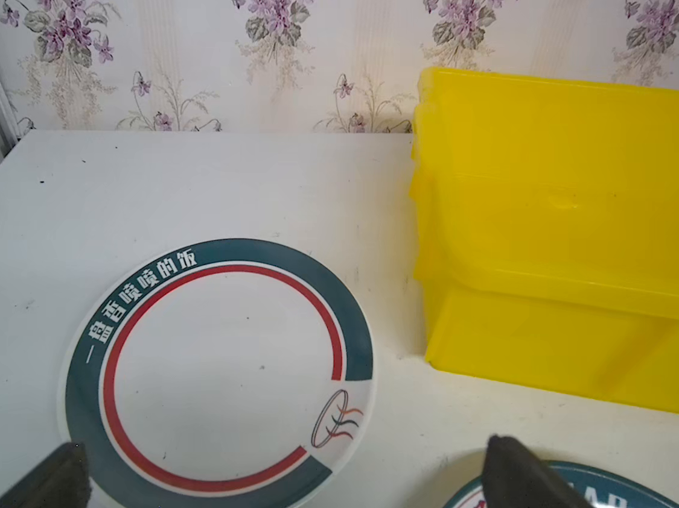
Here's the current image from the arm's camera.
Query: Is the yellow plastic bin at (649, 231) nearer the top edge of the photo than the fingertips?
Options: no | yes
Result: yes
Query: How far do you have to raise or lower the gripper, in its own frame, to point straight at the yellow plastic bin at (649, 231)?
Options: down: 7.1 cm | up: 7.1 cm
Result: down: 7.1 cm
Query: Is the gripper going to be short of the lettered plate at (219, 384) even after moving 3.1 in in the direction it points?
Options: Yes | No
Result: Yes
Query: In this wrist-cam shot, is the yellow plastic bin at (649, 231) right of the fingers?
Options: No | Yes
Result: Yes
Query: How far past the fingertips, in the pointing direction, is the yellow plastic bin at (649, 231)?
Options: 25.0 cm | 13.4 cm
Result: 25.0 cm
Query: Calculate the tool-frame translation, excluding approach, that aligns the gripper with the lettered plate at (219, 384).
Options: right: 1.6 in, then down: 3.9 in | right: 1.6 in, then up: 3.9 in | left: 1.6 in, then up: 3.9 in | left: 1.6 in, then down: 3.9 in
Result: left: 1.6 in, then down: 3.9 in
